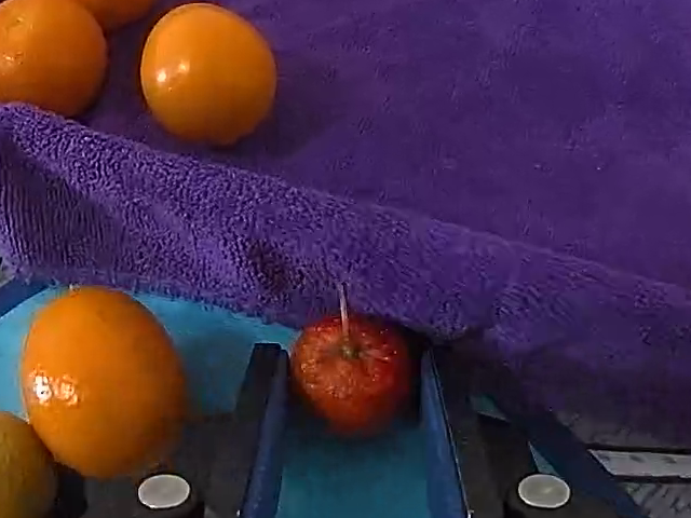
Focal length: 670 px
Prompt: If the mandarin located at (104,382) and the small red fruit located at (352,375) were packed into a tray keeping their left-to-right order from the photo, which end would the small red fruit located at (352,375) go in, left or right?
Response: right

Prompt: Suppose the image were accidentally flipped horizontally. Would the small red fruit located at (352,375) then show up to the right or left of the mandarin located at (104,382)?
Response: left

